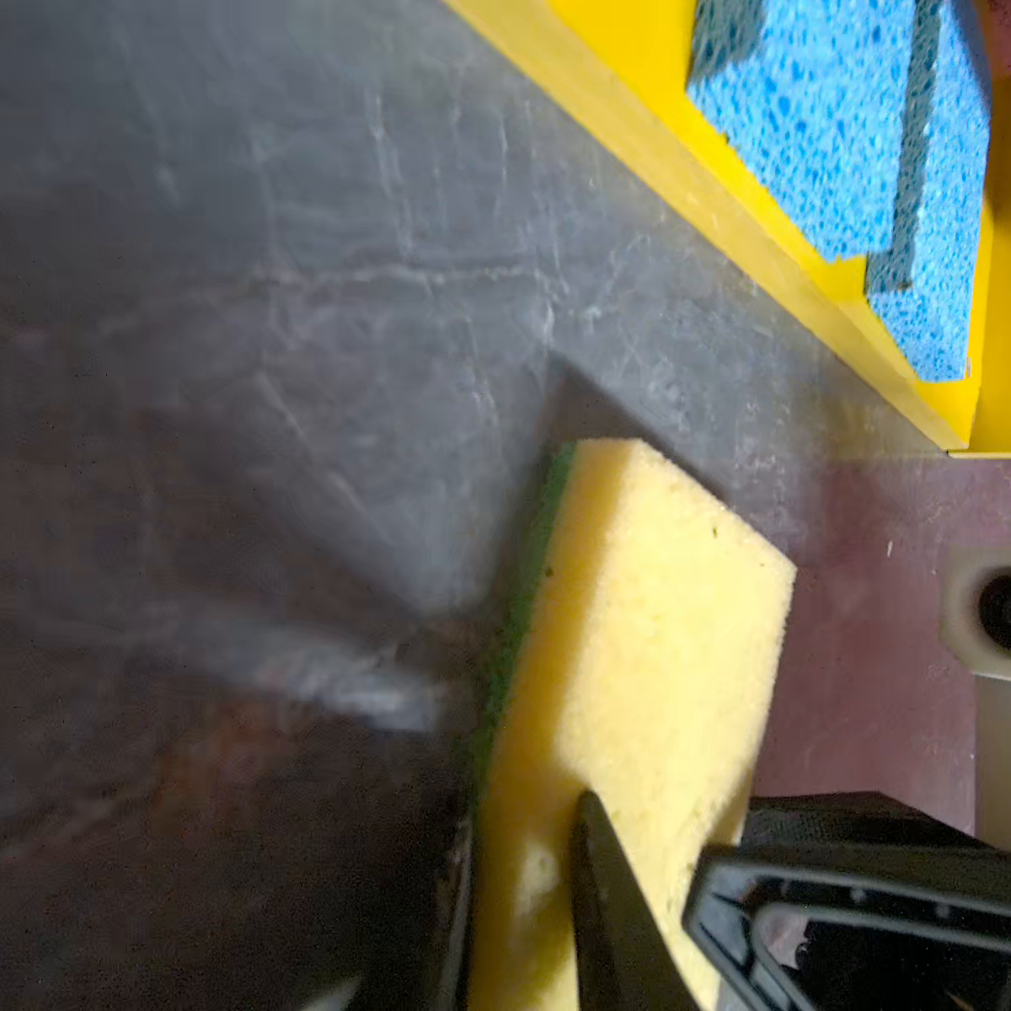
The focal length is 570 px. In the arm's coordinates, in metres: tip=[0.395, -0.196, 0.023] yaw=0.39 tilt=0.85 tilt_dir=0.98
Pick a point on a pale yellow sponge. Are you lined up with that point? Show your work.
Pale yellow sponge: pixel (644, 668)
Going straight down, the gripper lands at: (524, 823)
Gap right in the image ≈ 0.018 m
Gap up in the image ≈ 0.023 m
Image right, in the arm's axes = (cos(yaw), sin(yaw)) = (cos(0.39), sin(0.39)) = (0.925, 0.380)
Image up, in the arm's axes = (-sin(yaw), cos(yaw)) = (-0.380, 0.925)
Move = gap right × image right + gap up × image up = 0.018 × (0.925, 0.380) + 0.023 × (-0.380, 0.925) = (0.008, 0.028) m
Target = tip + move = (0.395, -0.196) + (0.008, 0.028) = (0.403, -0.168) m
Length of the move = √(0.008² + 0.028²) = 0.029 m
Lined up (within 0.02 m)? 0.029 ≥ 0.02, so no
